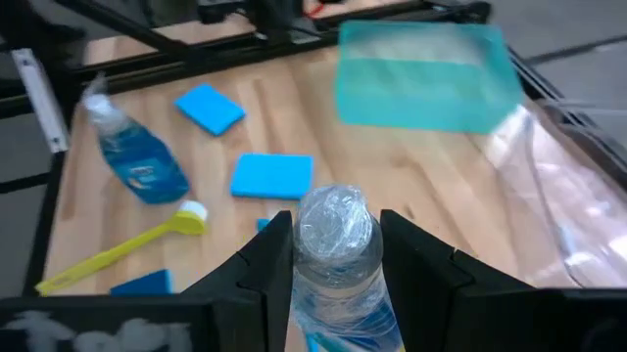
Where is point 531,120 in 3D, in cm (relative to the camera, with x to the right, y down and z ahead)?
(33.8, -8.5, 48.6)

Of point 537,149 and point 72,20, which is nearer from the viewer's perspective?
point 537,149

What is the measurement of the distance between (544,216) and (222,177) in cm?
42.1

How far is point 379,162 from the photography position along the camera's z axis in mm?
452

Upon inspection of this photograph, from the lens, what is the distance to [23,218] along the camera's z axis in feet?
1.390

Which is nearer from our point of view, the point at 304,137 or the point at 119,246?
the point at 119,246

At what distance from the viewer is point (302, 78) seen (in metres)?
0.562

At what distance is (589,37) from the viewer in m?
2.032

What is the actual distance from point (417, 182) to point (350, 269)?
35.9 centimetres

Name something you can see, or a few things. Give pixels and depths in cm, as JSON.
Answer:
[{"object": "blue-liquid bottle", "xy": [337, 264], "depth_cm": 9.7}]

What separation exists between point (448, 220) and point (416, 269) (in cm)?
35.4

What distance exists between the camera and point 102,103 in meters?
0.303

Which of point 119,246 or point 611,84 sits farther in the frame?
point 611,84

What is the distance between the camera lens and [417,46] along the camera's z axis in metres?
0.564

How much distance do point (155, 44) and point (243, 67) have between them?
0.148 m

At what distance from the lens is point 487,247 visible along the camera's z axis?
376mm

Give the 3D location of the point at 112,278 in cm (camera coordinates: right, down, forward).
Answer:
(-23.4, 12.0, 37.1)

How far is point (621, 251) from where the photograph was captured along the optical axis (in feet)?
1.200
